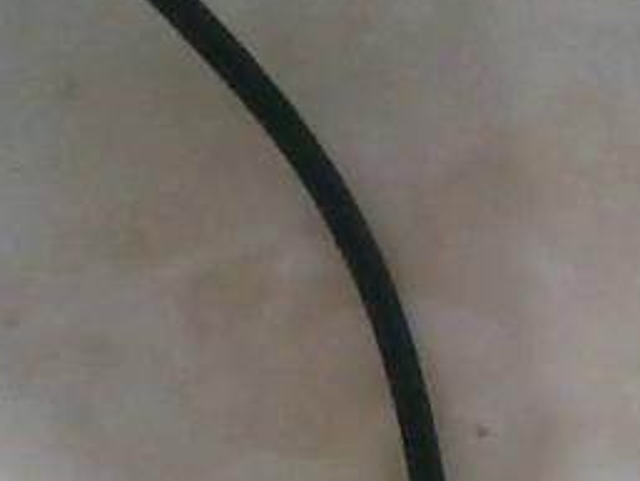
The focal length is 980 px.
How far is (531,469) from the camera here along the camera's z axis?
0.088 meters

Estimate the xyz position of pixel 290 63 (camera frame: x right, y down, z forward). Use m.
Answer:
(-0.002, -0.016, 0.090)

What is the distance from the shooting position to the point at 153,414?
0.094m

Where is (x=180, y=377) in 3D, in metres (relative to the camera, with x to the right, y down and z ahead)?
(-0.013, 0.013, 0.093)

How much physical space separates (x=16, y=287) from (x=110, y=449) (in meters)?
0.017

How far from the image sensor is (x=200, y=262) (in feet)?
0.303

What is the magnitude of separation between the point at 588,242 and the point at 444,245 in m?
0.013

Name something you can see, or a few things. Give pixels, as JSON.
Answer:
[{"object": "single black cable", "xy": [317, 193]}]

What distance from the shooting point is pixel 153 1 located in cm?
9.2

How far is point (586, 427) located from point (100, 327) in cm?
4.6

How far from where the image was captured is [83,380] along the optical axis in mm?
95

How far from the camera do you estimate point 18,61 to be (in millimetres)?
94

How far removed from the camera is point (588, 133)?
86mm

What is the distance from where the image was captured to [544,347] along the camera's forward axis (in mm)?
88

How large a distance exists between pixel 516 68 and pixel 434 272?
0.065 feet
